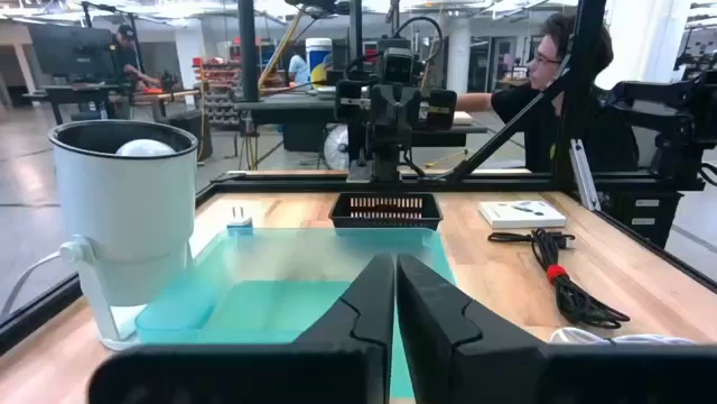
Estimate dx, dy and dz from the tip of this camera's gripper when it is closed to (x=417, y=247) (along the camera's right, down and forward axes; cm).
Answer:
(5.8, 3.2, 33.4)

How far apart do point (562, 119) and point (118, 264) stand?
74.8 cm

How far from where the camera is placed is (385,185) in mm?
717

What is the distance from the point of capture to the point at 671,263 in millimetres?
476

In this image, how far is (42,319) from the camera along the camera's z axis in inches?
14.78

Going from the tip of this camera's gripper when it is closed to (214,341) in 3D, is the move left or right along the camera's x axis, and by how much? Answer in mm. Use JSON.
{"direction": "left", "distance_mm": 136}

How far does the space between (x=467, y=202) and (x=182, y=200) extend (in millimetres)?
494

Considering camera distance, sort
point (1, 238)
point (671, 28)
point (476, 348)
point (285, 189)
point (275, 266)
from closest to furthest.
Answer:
point (476, 348) → point (275, 266) → point (285, 189) → point (1, 238) → point (671, 28)

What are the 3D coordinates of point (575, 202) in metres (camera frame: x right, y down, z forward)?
(0.392, -0.005, 0.662)

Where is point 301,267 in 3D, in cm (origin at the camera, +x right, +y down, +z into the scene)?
(-7.3, 7.6, 44.5)

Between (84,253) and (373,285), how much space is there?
32.9cm

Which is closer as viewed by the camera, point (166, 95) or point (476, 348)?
point (476, 348)

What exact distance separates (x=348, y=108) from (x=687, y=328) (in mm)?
485

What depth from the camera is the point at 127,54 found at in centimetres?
340.0

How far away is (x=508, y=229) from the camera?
22.90 inches

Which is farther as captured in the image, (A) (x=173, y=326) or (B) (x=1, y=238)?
(B) (x=1, y=238)

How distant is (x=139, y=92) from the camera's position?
351.7cm

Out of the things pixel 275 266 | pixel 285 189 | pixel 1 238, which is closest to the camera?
pixel 275 266

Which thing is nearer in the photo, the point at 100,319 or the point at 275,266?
the point at 100,319

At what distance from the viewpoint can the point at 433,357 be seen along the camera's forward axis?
7.0cm

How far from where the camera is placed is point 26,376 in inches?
12.26

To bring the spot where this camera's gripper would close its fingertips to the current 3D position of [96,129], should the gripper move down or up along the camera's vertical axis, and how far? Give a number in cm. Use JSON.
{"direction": "up", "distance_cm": 8.9}

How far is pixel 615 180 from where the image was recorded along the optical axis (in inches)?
27.74

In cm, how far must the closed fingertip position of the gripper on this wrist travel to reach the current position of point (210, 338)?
26.6

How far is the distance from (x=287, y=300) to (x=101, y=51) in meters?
3.980

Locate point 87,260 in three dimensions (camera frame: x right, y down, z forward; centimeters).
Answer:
(-23.6, 4.8, 31.0)

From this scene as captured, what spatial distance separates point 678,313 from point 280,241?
0.451 metres
